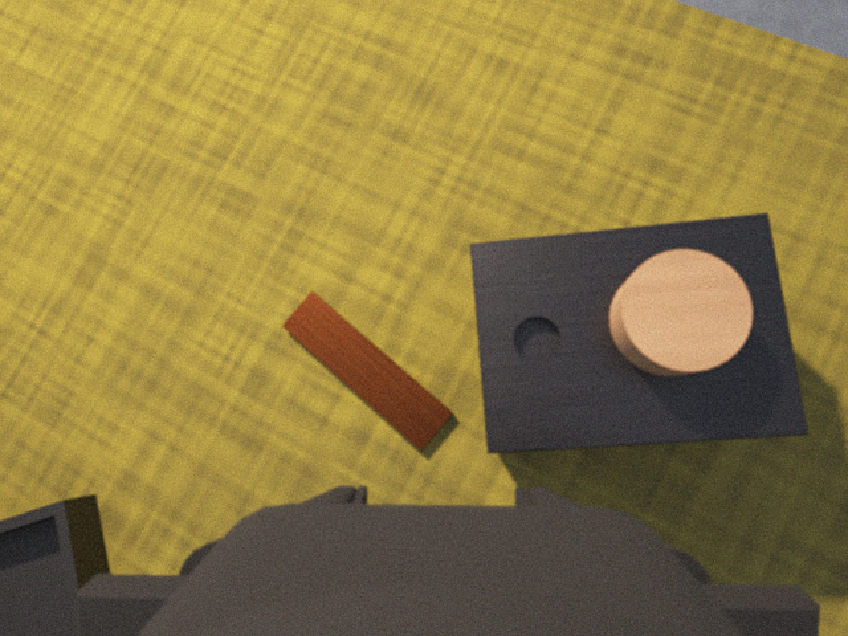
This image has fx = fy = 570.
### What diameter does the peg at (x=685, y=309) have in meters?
0.027

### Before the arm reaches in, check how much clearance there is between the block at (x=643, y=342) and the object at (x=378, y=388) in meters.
0.012

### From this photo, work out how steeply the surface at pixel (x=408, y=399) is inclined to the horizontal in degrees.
0

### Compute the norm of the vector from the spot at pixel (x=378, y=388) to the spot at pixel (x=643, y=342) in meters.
0.095

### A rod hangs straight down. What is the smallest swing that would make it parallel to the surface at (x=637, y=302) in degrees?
90

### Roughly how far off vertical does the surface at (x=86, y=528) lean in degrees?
0

